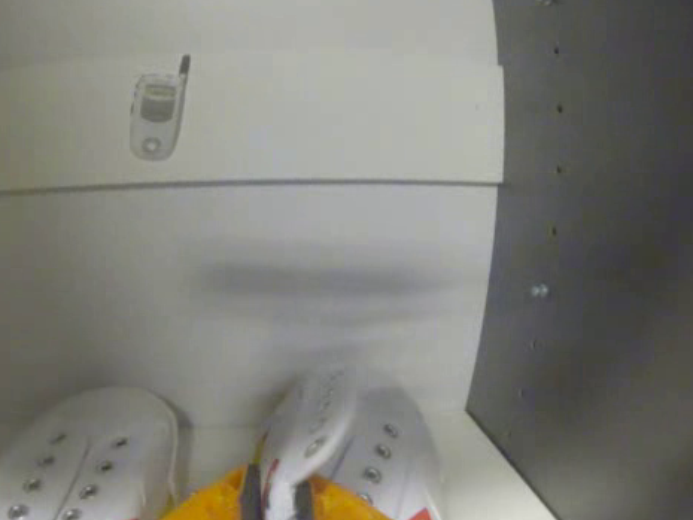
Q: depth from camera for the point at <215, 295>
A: ~241 mm
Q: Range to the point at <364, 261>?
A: ~252 mm
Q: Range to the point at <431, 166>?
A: ~246 mm
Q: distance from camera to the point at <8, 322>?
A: ~219 mm
